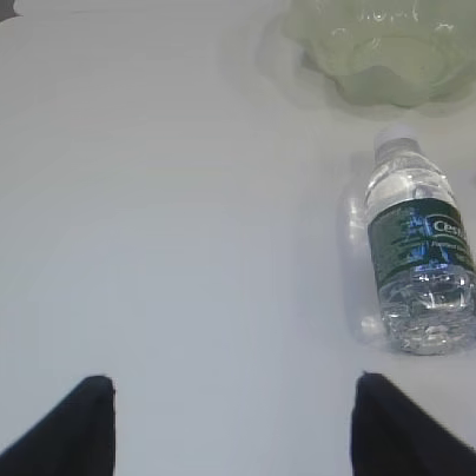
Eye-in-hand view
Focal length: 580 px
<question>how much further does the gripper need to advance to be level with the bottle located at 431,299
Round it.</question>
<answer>around 20 cm</answer>
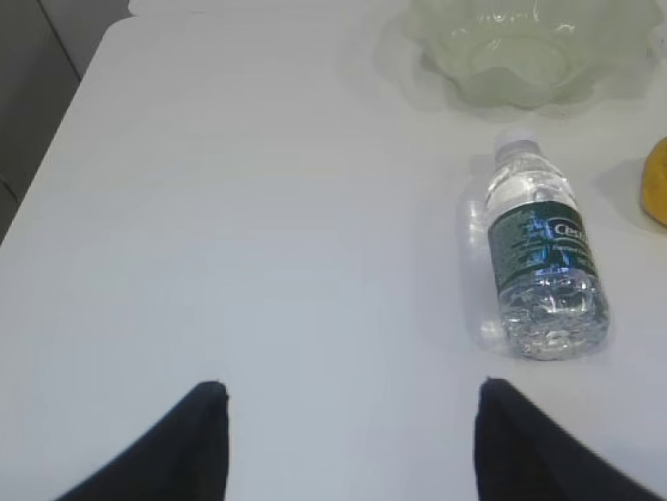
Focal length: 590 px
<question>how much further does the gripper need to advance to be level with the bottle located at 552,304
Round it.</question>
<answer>around 20 cm</answer>
